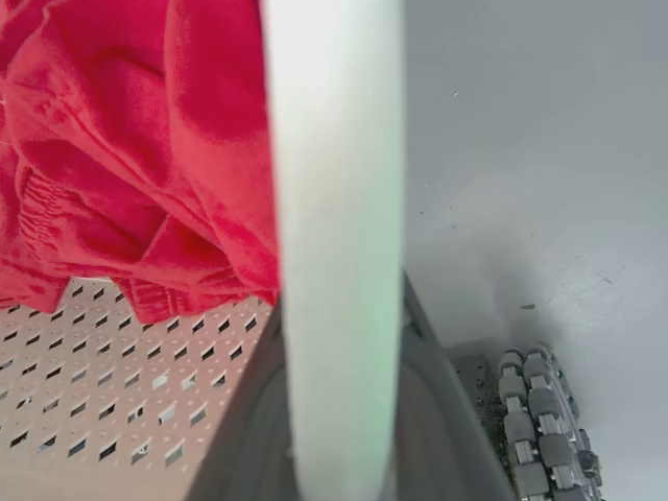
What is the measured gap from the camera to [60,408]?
0.208 metres

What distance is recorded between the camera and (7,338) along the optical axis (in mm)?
236

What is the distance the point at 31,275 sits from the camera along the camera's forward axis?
23.2 cm

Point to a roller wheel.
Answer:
(549, 466)

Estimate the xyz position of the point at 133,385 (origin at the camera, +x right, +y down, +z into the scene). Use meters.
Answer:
(-0.083, 0.055, 0.214)

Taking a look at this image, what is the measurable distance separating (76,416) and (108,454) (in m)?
0.023

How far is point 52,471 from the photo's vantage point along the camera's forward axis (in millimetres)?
190

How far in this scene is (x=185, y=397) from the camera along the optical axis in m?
0.209

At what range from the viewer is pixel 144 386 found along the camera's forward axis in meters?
0.212

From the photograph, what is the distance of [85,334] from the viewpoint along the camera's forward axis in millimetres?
233

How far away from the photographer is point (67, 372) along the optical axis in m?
0.220

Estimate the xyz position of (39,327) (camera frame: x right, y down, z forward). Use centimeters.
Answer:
(-13.7, 3.5, 23.9)
